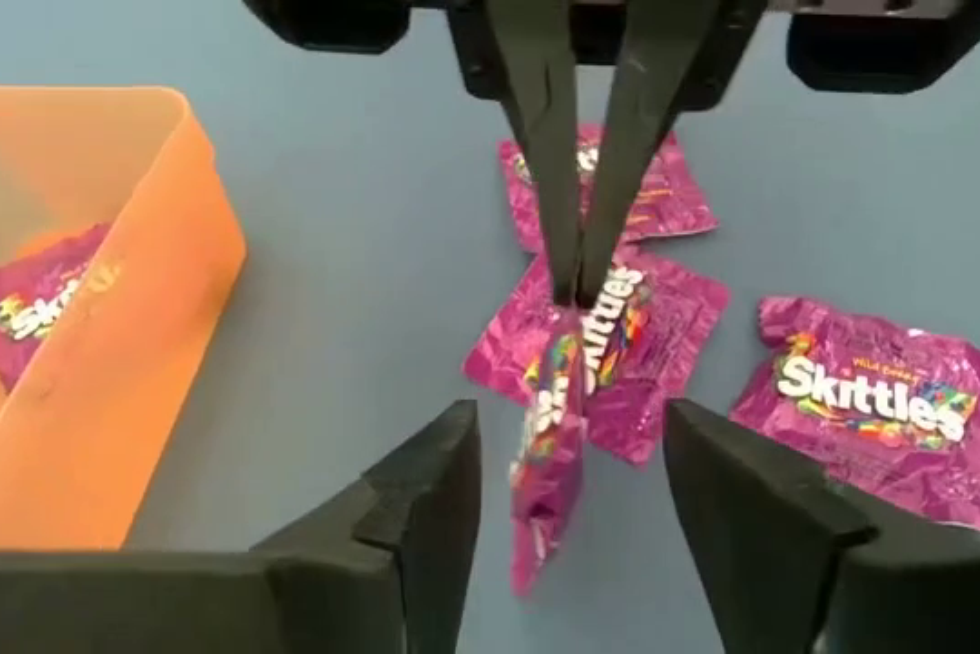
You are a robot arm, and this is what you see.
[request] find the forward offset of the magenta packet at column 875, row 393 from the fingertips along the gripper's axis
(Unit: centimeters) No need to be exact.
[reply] The along-axis distance from the fingertips to the magenta packet at column 875, row 393 works out to 8 centimeters.
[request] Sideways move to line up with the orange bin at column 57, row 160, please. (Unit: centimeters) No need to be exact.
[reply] The lateral move that lines the hand up with the orange bin at column 57, row 160 is 19 centimeters left.
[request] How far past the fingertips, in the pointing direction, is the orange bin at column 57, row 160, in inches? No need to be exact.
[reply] The forward distance from the fingertips along the tool axis to the orange bin at column 57, row 160 is 6 inches.
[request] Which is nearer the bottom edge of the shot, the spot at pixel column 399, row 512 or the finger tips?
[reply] The spot at pixel column 399, row 512 is nearer the bottom of the shot than the finger tips.
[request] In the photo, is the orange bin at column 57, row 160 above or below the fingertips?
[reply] The orange bin at column 57, row 160 appears above the fingertips in the photo.
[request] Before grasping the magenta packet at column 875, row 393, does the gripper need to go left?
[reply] no
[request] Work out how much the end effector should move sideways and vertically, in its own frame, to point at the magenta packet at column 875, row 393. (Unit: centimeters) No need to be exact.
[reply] Aligning the claw with the magenta packet at column 875, row 393 in the gripper's own frame takes 11 centimeters right and 3 centimeters down.
